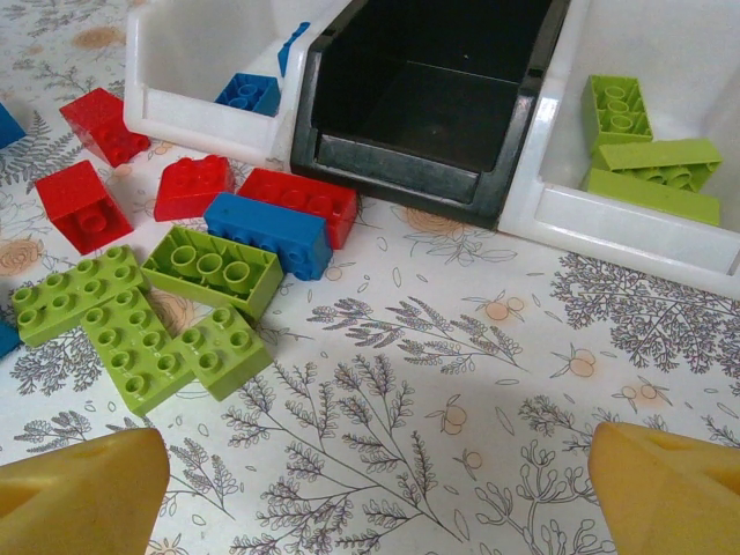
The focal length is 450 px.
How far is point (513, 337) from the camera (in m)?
0.225
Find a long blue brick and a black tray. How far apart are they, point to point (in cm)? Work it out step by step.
Long blue brick: at (268, 234), depth ~ 22.8 cm
Black tray: at (399, 162), depth ~ 24.0 cm
Difference across the image ~ 7.7 cm
Depth difference = 24.0 - 22.8 = 1.2 cm
Straight-line distance = sqrt(difference across the image**2 + depth difference**2) = sqrt(7.7**2 + 1.2**2) = 7.8 cm
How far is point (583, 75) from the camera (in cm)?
31.4
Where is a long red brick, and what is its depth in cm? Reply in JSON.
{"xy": [297, 197], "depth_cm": 25.4}
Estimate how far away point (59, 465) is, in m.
0.073
